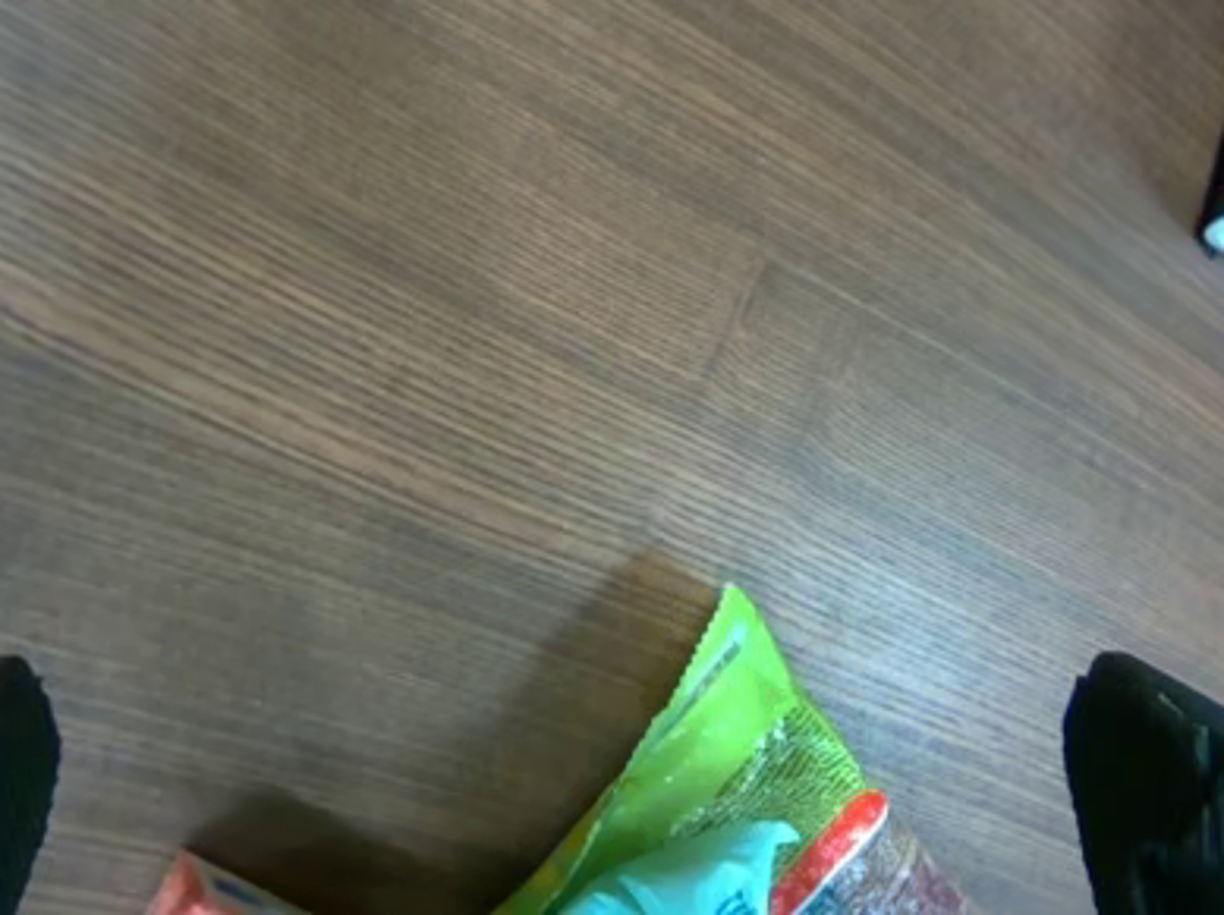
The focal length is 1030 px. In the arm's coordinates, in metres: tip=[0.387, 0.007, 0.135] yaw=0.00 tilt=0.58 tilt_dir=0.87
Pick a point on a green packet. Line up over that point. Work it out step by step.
Green packet: at (741, 759)
Where the gripper would land: (306, 482)
Error right in the image ≈ 0.108 m
Error up in the image ≈ -0.075 m
Image right, in the arm's axes = (cos(yaw), sin(yaw)) = (cos(0.00), sin(0.00)) = (1.000, 0.000)
Image up, in the arm's axes = (-sin(yaw), cos(yaw)) = (0.000, 1.000)
Move = error right · image right + error up · image up = 0.108 · (1.000, 0.000) + (-0.075) · (0.000, 1.000) = (0.108, -0.075) m
New position = tip + move = (0.387, 0.007) + (0.108, -0.075) = (0.495, -0.068) m
Distance to move = √(0.108² + (-0.075)²) = 0.131 m
Lined up already (within 0.02 m)? 0.131 ≥ 0.02, so no
